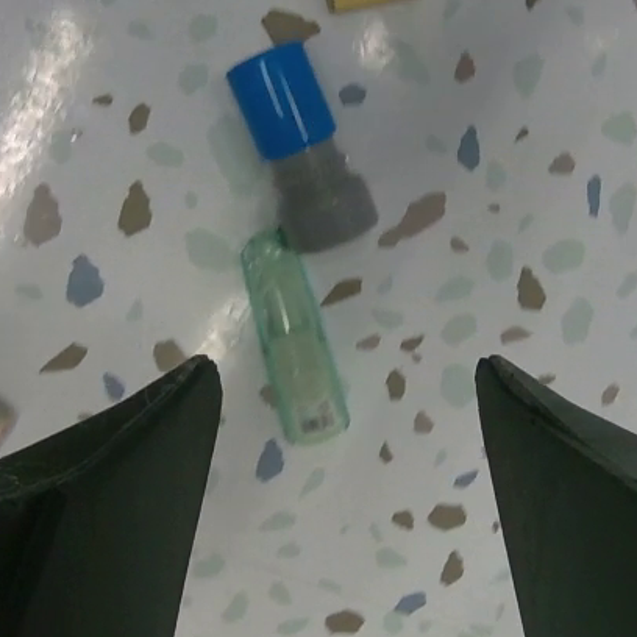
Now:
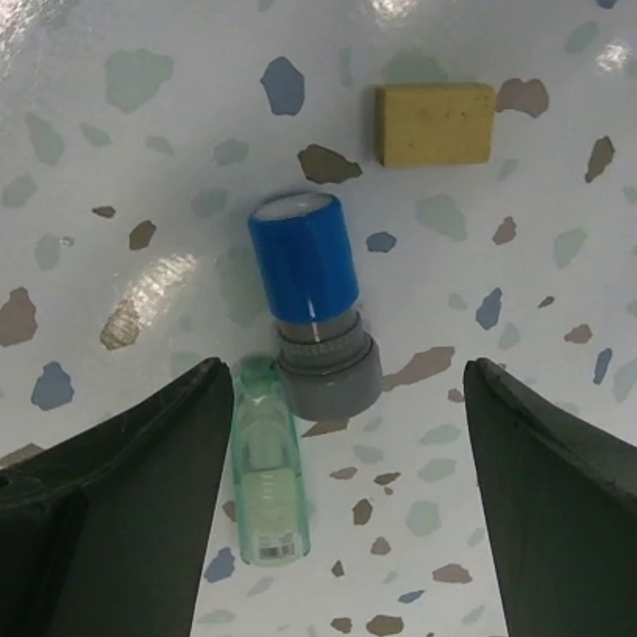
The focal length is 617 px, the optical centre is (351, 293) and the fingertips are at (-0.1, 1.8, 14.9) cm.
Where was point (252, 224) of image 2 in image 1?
[230, 77]
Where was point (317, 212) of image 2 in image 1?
[282, 45]
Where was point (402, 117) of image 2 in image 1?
out of view
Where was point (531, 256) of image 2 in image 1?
[495, 89]
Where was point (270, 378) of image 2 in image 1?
[278, 238]
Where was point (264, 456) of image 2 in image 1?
[285, 318]
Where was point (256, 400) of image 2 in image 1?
[269, 257]
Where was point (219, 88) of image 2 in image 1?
out of view
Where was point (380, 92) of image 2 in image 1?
out of view
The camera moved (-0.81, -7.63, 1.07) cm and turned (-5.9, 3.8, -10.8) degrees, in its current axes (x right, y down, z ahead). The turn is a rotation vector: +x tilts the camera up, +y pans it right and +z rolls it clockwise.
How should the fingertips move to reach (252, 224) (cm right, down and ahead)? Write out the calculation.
Same point in image 1: (230, 77)
Lens distortion: small
With the camera's turn undone = (230, 77) rotated by (5.9, -3.8, 10.8) degrees = (232, -25)
Disparity in y = -25 - 224 = -249 px
Pixels from centre = -25 - 293 = -318 px
Depth = (focal length · move down - pixels from centre · move ahead) / disparity = (617 · (-7.63) - (-318) · 1.07) / (-249) = (-4707.71 - (-340.26)) / (-249) = -4367.45 / (-249) = 17.5 cm
Right of the camera = (x - centre x) · depth / focal length = (252 - 351) · 17.5 / 617 = -2.8 cm
Down from the camera = (y - centre y) · depth / focal length = (224 - 293) · 17.5 / 617 = -2.0 cm
From the fingertips = (right, down, depth) - fingertips = (-2.8, -2.0, 17.5) - (-0.1, 1.8, 14.9) = (-2.7, -3.8, 2.6) cm
If I closed now, would that point be between the fingertips? no
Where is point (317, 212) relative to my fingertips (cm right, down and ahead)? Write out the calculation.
Same point in image 1: (282, 45)
Lens distortion: small
With the camera's turn undone = (282, 45) rotated by (5.9, -3.8, 10.8) degrees = (293, -47)
Disparity in y = -47 - 212 = -259 px
Pixels from centre = -47 - 293 = -340 px
Depth = (focal length · move down - pixels from centre · move ahead) / disparity = (617 · (-7.63) - (-340) · 1.07) / (-259) = (-4707.71 - (-363.8)) / (-259) = -4343.91 / (-259) = 16.8 cm
Right of the camera = (x - centre x) · depth / focal length = (317 - 351) · 16.8 / 617 = -0.9 cm
Down from the camera = (y - centre y) · depth / focal length = (212 - 293) · 16.8 / 617 = -2.2 cm
From the fingertips = (right, down, depth) - fingertips = (-0.9, -2.2, 16.8) - (-0.1, 1.8, 14.9) = (-0.8, -4.0, 1.9) cm
If I closed now, would that point be between the fingertips? no
